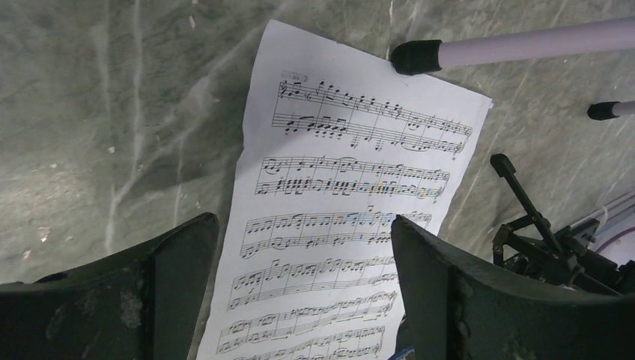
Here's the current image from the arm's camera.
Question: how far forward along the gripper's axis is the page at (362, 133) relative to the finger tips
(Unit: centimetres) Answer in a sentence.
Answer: In the gripper's forward direction, the gap from the tips to the page at (362, 133) measures 7.9 centimetres.

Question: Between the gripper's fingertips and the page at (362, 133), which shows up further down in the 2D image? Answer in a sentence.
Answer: The gripper's fingertips are further down in the 2D image.

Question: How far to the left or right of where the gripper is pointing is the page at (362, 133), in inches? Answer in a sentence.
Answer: The left/right displacement of the page at (362, 133) relative to the tool tip is 1.4 inches to the right.

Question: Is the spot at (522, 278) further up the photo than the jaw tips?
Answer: No.

